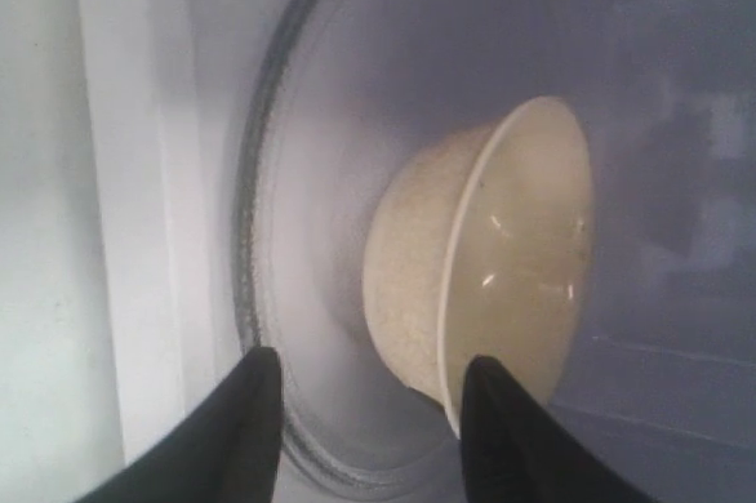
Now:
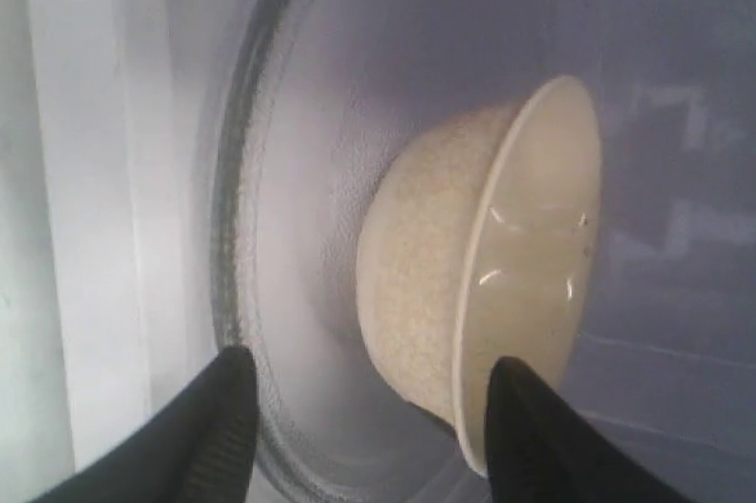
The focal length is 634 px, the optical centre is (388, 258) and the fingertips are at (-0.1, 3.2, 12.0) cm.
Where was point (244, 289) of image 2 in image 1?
[261, 287]
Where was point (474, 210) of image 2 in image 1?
[453, 216]
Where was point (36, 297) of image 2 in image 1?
[91, 295]
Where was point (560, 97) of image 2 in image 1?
[538, 115]
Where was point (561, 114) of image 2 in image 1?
[542, 129]
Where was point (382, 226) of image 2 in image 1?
[382, 231]
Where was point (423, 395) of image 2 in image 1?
[418, 378]
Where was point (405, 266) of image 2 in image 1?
[399, 266]
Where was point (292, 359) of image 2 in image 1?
[307, 349]
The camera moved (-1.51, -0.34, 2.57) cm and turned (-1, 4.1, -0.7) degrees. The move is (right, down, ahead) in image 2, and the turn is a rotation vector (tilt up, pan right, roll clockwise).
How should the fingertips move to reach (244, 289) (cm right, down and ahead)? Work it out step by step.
Match in image 1: (261, 287)
Lens distortion: small
Corrected for the turn = (261, 287) rotated by (1, -4.1, 0.7) degrees = (213, 274)
Shift in x = 213 − 244 = -31 px
Pixels from centre = 213 − 388 = -175 px
Depth = (focal length × move right − pixels from centre × move ahead) / shift = (634 × (-1.51) − (-175) × 2.57) / (-31) = (-957.34 − (-449.75)) / (-31) = -507.59 / (-31) = 16.4 cm
Right of the camera = (x − centre x) × depth / focal length = (244 − 388) × 16.4 / 634 = -3.7 cm
Down from the camera = (y − centre y) × depth / focal length = (289 − 258) × 16.4 / 634 = 0.8 cm
Offset = (right, down, depth) − fingertips = (-3.7, 0.8, 16.4) − (-0.1, 3.2, 12.0) = (-3.6, -2.4, 4.4) cm
Between the fingers? no
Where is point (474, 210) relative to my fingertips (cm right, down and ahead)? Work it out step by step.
Match in image 1: (453, 216)
Lens distortion: small
Corrected for the turn = (453, 216) rotated by (1, -4.1, 0.7) degrees = (408, 206)
Shift in x = 408 − 474 = -66 px
Pixels from centre = 408 − 388 = 20 px
Depth = (focal length × move right − pixels from centre × move ahead) / shift = (634 × (-1.51) − 20 × 2.57) / (-66) = (-957.34 − 51.4) / (-66) = -1008.74 / (-66) = 15.3 cm
Right of the camera = (x − centre x) × depth / focal length = (474 − 388) × 15.3 / 634 = 2.1 cm
Down from the camera = (y − centre y) × depth / focal length = (210 − 258) × 15.3 / 634 = -1.2 cm
Offset = (right, down, depth) − fingertips = (2.1, -1.2, 15.3) − (-0.1, 3.2, 12.0) = (2.2, -4.4, 3.3) cm
Between the fingers? no
